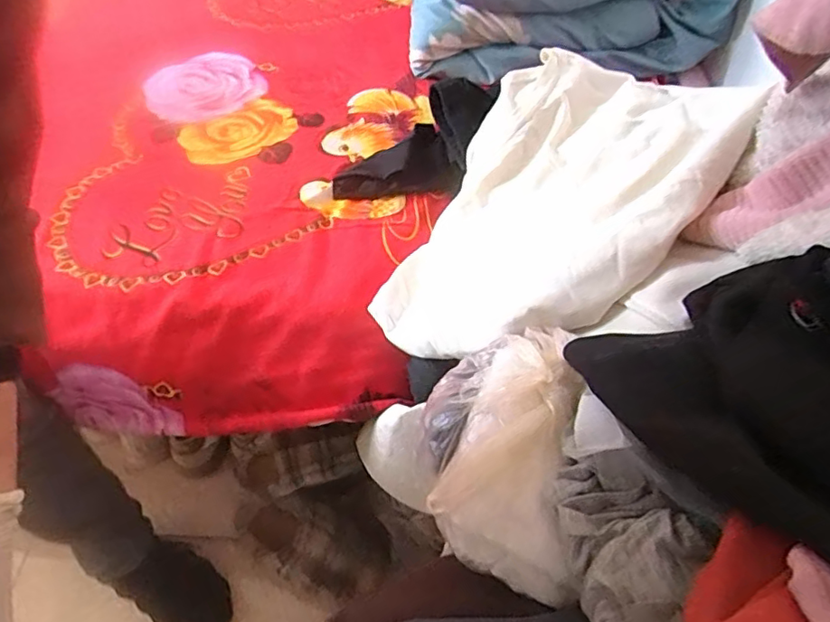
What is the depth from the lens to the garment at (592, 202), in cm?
57.3
